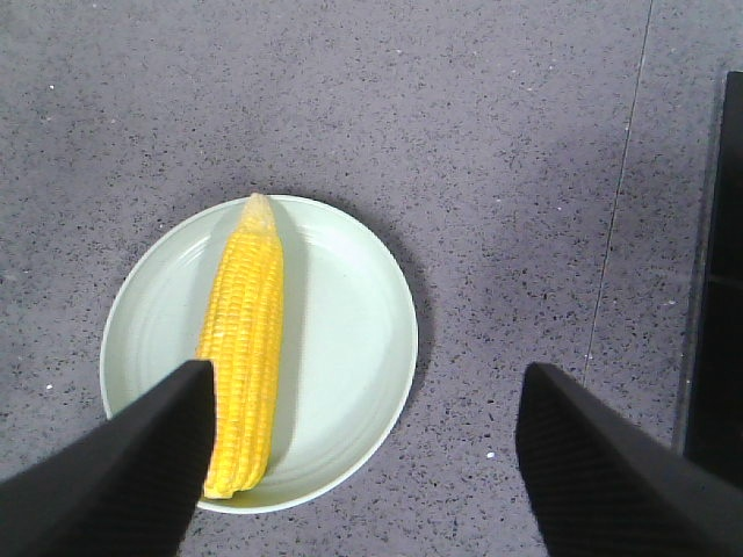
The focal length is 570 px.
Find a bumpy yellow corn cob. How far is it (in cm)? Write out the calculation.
Location: (240, 333)
Opposite edges: (227, 496), (250, 196)
Size in the image = √((250 − 227)² + (496 − 196)²) = 301 px
Real size ≈ 18.1 cm
Distance = focal length × real size ÷ size in the image = 570 × 18.1 ÷ 301 = 34.3 cm
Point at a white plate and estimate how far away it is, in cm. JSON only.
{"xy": [350, 351], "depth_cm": 36.2}
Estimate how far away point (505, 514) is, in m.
0.325
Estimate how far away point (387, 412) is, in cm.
33.1
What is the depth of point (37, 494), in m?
0.069
